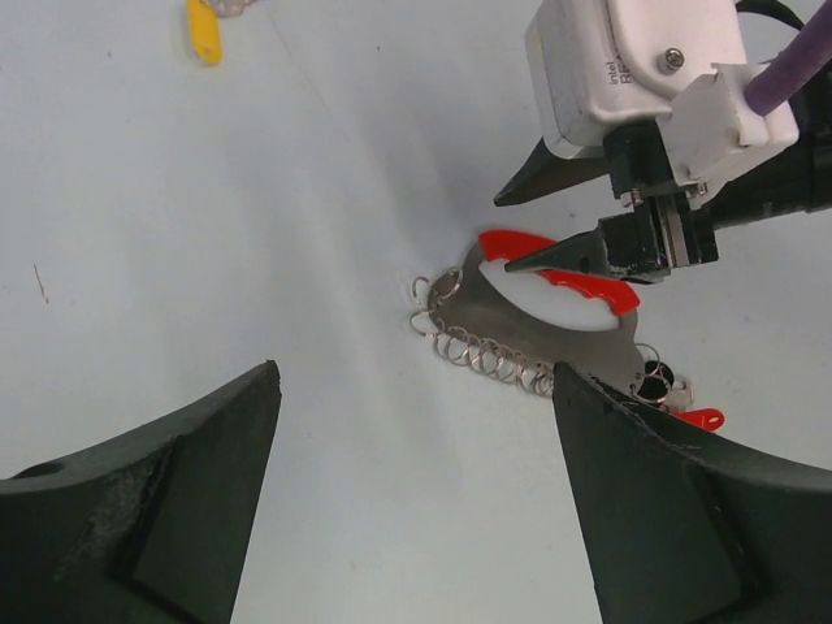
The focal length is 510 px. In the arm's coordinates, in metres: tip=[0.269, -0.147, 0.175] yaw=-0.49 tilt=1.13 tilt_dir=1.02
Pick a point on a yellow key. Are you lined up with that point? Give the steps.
Yellow key: at (203, 22)
Going straight down, the gripper lands at: (380, 411)
Offset right in the picture ≈ -0.122 m
Offset up in the picture ≈ 0.250 m
Picture right, in the arm's axes = (cos(yaw), sin(yaw)) = (cos(-0.49), sin(-0.49)) = (0.882, -0.471)
Picture up, in the arm's axes = (-sin(yaw), cos(yaw)) = (0.471, 0.882)
Move = offset right × picture right + offset up × picture up = -0.122 × (0.882, -0.471) + 0.250 × (0.471, 0.882) = (0.010, 0.278) m
Target = tip + move = (0.269, -0.147) + (0.010, 0.278) = (0.279, 0.131) m
Length of the move = √(0.010² + 0.278²) = 0.278 m
Lined up (within 0.02 m)? 0.278 ≥ 0.02, so no
